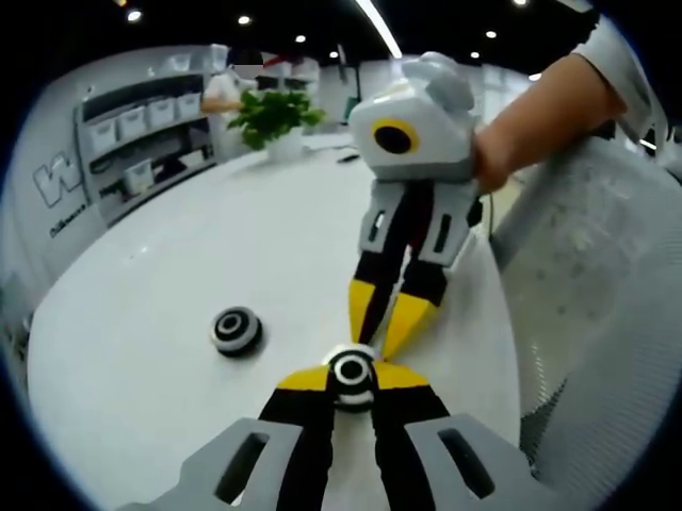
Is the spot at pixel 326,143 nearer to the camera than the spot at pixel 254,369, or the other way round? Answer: The spot at pixel 254,369.
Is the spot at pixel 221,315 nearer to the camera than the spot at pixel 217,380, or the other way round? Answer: The spot at pixel 217,380.
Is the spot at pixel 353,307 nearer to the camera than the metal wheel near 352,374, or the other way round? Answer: The metal wheel near 352,374.
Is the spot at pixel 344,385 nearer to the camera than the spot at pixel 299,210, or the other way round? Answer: The spot at pixel 344,385.
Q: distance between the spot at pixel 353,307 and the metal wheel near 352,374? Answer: 4.9 cm.
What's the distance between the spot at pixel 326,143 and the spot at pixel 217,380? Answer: 122.1 cm.
